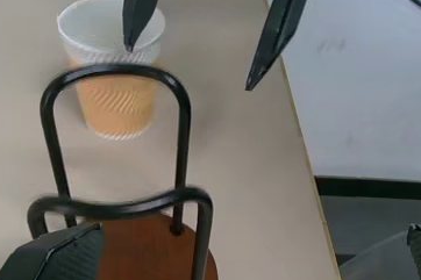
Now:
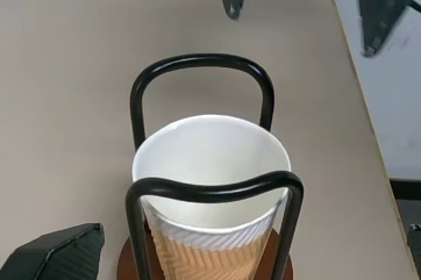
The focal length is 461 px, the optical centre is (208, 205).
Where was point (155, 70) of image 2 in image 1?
[66, 79]
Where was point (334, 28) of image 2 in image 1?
hidden
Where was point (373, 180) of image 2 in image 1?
[299, 183]
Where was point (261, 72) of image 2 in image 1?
[176, 83]
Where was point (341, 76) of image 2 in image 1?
[270, 79]
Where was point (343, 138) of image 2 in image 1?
[271, 142]
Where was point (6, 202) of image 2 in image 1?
out of view
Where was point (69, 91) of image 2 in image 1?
out of view
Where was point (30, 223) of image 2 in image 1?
out of view
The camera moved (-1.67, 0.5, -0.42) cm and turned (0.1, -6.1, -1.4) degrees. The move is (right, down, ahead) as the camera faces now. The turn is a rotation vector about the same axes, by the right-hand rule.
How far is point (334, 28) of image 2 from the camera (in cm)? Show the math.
Match in image 1: hidden, so can't triangulate
Estimated depth ≈ 46.1 cm
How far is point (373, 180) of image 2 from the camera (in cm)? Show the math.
Match in image 1: (299, 183)
Lens distortion: small
Corrected for the turn = (299, 183) rotated by (-0.1, 6.1, 1.4) degrees = (352, 186)
Disparity in x = 352 − 373 = -21 px
Pixels from centre = 352 − 208 = 144 px
Depth = (focal length × move right − pixels from centre × move ahead) ÷ disparity = (461 × (-1.67) − 144 × (-0.42)) ÷ (-21) = (-769.87 − (-60.48)) ÷ (-21) = -709.39 ÷ (-21) = 33.8 cm
